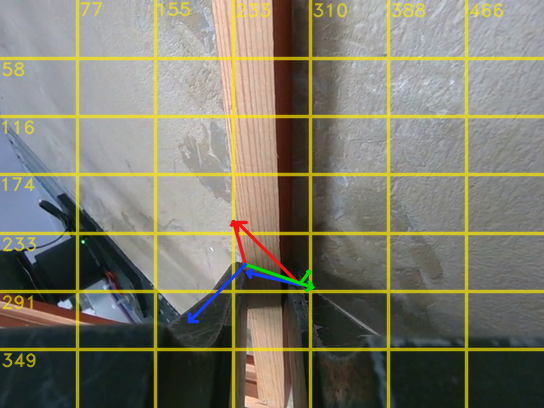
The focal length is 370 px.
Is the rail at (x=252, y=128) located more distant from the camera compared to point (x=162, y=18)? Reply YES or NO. NO
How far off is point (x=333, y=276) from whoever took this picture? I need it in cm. 13.5 centimetres
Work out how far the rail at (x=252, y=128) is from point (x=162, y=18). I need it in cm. 7.2 centimetres
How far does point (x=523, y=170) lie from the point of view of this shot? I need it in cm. 7.3 centimetres
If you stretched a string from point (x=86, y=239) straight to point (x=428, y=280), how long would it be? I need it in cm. 41.9 centimetres
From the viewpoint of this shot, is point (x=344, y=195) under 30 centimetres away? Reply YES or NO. YES
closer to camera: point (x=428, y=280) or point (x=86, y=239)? point (x=428, y=280)
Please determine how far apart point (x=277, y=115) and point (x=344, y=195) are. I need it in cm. 3.2 centimetres
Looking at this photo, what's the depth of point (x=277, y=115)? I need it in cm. 10.0 centimetres
